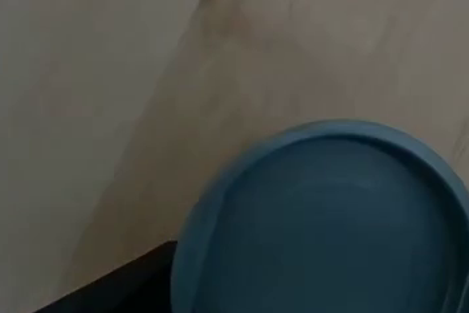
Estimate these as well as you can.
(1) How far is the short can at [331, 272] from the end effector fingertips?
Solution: 13 millimetres
